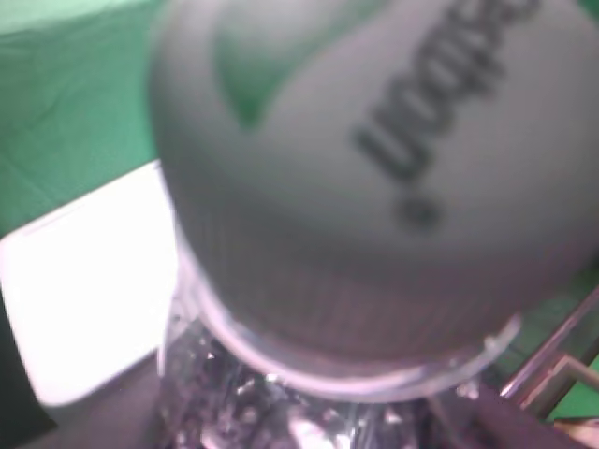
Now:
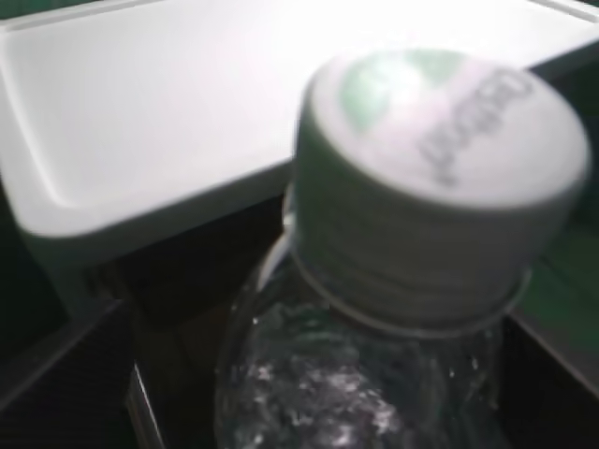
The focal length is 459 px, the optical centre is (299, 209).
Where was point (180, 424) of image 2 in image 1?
out of view
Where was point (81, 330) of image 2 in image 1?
on the gripper
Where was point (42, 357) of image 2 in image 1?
on the gripper
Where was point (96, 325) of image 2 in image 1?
on the gripper
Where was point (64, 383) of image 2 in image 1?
on the gripper
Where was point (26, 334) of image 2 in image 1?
out of view
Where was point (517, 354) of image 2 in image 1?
on the gripper
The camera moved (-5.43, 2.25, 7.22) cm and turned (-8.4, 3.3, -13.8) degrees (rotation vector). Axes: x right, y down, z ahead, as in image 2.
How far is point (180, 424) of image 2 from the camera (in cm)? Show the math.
Match in image 1: out of view, so can't triangulate
Estimated depth ≈ 26.0 cm
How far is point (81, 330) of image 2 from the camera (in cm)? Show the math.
Match in image 1: it moves with the camera, so can't triangulate
Estimated depth ≈ 9.7 cm
